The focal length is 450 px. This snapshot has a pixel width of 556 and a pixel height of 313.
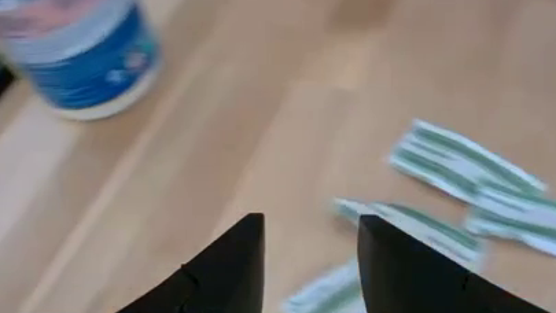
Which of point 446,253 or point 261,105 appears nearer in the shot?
point 446,253

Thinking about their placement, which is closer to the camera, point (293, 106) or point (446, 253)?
point (446, 253)

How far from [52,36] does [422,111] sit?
249 millimetres

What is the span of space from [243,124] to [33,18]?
0.150m

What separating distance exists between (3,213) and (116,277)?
108mm

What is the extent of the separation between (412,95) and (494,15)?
10.3 cm

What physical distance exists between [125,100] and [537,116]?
11.57 inches

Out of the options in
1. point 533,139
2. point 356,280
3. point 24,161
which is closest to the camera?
point 356,280

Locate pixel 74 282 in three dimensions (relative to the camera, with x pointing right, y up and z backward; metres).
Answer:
(-0.130, -0.080, -0.277)

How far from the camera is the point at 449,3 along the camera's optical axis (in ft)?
1.201

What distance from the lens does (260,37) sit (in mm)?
372

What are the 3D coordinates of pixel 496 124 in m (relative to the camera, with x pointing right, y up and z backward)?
(0.145, 0.022, -0.301)

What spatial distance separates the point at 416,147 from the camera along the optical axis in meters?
0.297

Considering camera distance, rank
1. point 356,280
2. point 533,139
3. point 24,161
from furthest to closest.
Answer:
point 24,161 → point 533,139 → point 356,280

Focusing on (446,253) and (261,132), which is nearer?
(446,253)

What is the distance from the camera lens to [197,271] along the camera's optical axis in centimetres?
7.4

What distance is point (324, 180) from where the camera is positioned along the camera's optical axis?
294 mm

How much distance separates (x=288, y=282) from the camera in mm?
261

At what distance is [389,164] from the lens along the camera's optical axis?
0.295m

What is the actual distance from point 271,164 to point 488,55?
180 millimetres

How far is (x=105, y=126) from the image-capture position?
34.2 cm

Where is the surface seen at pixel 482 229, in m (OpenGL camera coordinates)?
(0.119, -0.043, -0.262)

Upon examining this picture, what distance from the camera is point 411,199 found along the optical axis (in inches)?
11.00
